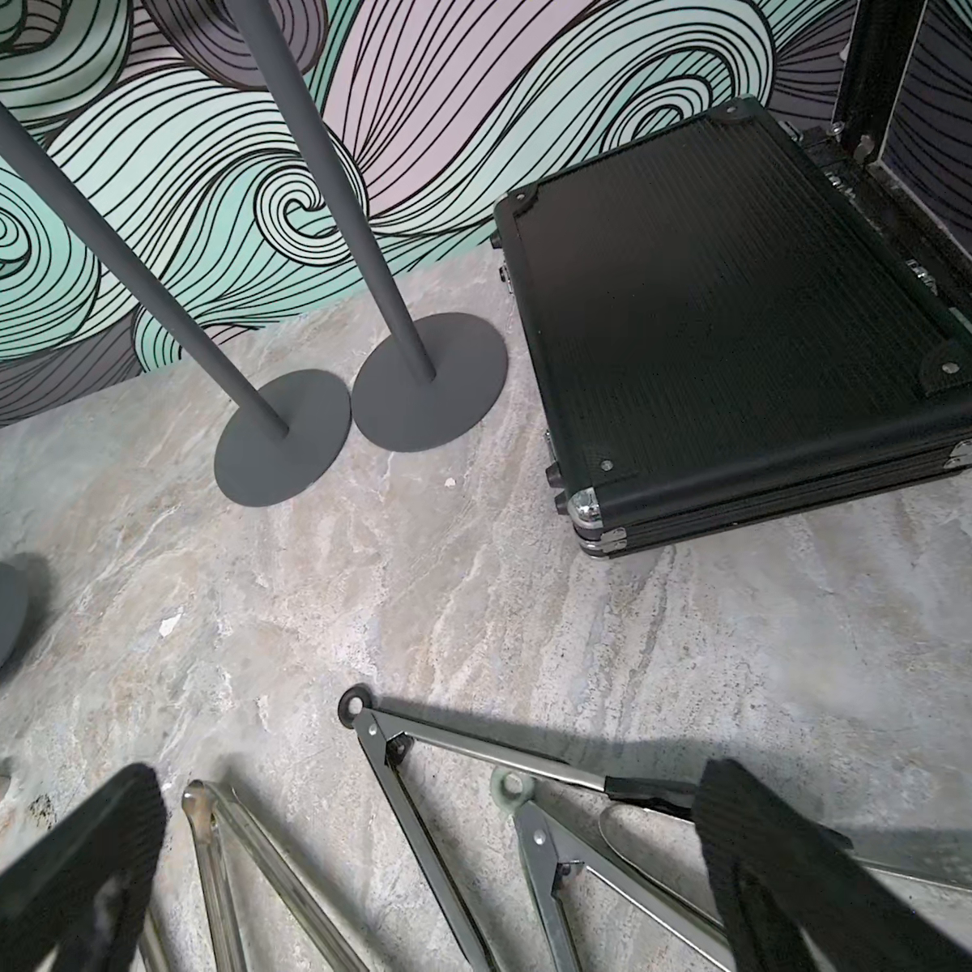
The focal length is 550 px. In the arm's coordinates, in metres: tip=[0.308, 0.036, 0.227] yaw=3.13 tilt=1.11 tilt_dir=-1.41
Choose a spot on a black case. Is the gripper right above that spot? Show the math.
Black case: at (762, 379)
Where the gripper would land: (568, 862)
Gap right in the picture: about 0.142 m
Gap up in the picture: about 0.205 m
Picture right, in the arm's axes = (cos(yaw), sin(yaw)) = (cos(3.13), sin(3.13)) = (-1.000, 0.012)
Picture up, in the arm's axes = (-sin(yaw), cos(yaw)) = (-0.012, -1.000)
Move = gap right * picture right + gap up * picture up = 0.142 * (-1.000, 0.012) + 0.205 * (-0.012, -1.000) = (-0.144, -0.203) m
New position = tip + move = (0.308, 0.036) + (-0.144, -0.203) = (0.164, -0.167) m
Length of the move = sqrt((-0.144)^2 + (-0.203)^2) = 0.249 m
Lined up (within 0.02 m)? 0.249 >= 0.02, so no
